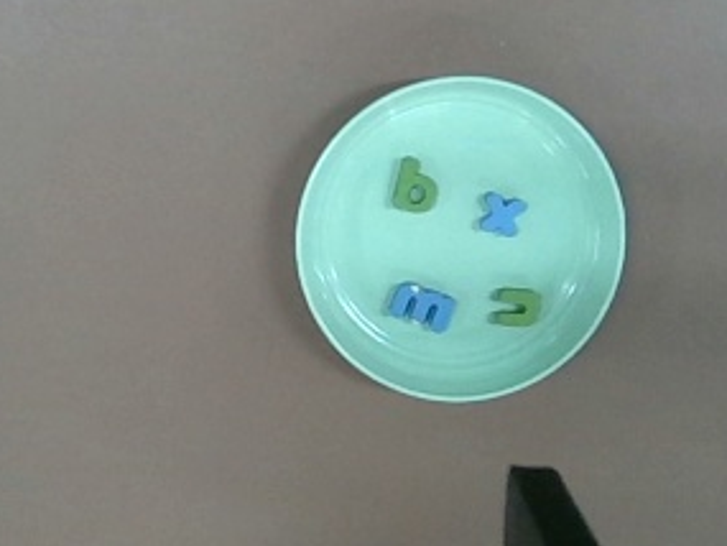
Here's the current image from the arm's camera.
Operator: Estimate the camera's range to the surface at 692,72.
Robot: 625 mm
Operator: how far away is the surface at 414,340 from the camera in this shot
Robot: 638 mm
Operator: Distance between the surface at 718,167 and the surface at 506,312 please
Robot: 162 mm
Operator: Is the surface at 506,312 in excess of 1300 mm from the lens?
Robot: no
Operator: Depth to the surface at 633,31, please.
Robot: 616 mm
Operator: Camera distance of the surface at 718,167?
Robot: 640 mm
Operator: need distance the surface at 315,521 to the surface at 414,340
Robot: 139 mm
